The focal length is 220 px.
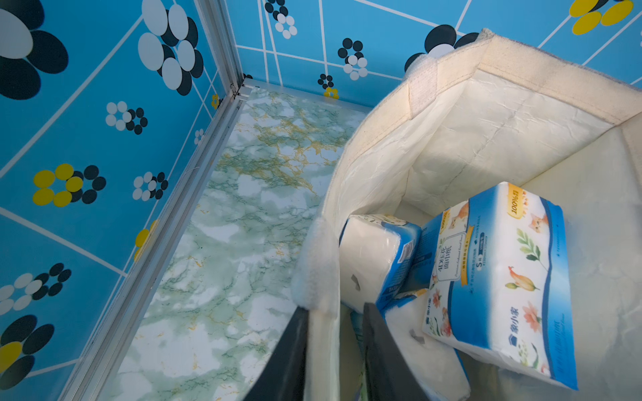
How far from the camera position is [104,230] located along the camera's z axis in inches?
12.23

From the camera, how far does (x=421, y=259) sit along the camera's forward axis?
273mm

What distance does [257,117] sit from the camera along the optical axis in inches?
18.94

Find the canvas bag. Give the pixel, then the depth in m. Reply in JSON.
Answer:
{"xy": [469, 139], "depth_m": 0.261}

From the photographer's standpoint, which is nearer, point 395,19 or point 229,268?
point 229,268

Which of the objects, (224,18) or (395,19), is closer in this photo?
(395,19)

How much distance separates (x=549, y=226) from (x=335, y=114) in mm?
411

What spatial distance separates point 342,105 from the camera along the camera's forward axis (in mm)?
528

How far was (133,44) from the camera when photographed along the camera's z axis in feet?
1.00

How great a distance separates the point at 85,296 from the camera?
0.980ft

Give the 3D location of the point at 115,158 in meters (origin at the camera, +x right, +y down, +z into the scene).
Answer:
(-0.300, -0.038, 0.310)

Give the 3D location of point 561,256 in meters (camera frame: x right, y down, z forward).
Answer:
(0.193, 0.054, 0.188)

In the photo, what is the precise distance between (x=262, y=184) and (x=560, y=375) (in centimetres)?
40.6

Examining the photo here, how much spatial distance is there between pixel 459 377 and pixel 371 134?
0.24m

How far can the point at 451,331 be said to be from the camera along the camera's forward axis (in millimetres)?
189

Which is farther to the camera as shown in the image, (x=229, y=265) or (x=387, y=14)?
(x=387, y=14)

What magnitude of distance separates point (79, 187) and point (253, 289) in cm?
24.6

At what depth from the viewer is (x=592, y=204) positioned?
0.20m
